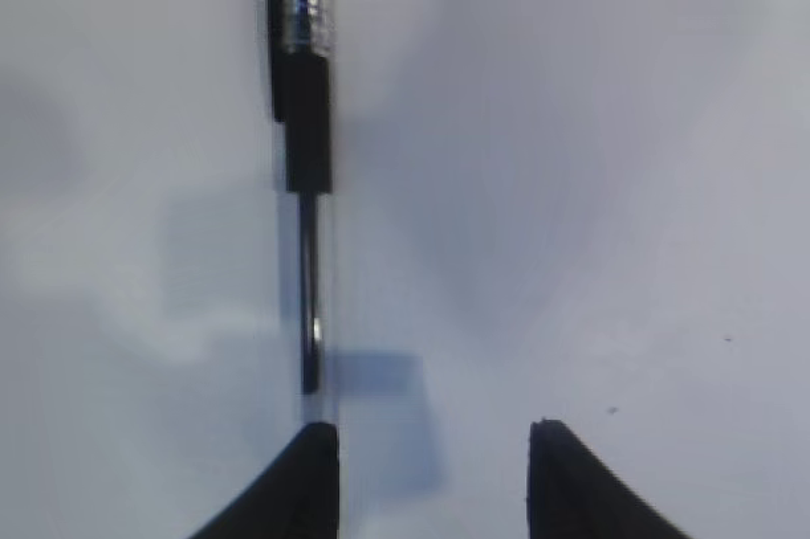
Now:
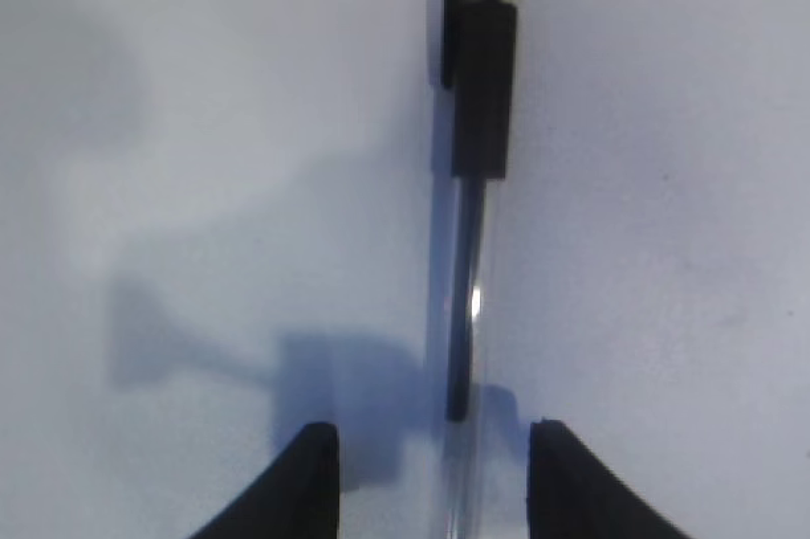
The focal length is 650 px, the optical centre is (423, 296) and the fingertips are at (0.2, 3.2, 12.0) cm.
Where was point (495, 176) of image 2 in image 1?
[323, 192]
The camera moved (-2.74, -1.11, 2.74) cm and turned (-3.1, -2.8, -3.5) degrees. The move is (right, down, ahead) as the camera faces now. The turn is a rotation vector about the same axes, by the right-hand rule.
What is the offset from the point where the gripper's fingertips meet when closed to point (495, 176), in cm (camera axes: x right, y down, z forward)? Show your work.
Same point in image 1: (323, 192)
Lens distortion: small
Corrected for the turn = (323, 192) rotated by (3.1, 2.8, 3.5) degrees = (362, 151)
Parallax in x = 362 - 495 = -133 px
Pixels from centre = 362 - 423 = -61 px
Depth = (focal length × move right - pixels from centre × move ahead) / parallax = (650 × (-2.74) - (-61) × 2.74) / (-133) = (-1781 - (-167.14)) / (-133) = -1613.86 / (-133) = 12.1 cm
Right of the camera = (x - centre x) × depth / focal length = (495 - 423) × 12.1 / 650 = 1.3 cm
Down from the camera = (y - centre y) × depth / focal length = (176 - 296) × 12.1 / 650 = -2.2 cm
From the fingertips = (right, down, depth) - fingertips = (1.3, -2.2, 12.1) - (0.2, 3.2, 12.0) = (1.1, -5.4, 0.1) cm
Between the fingers? no
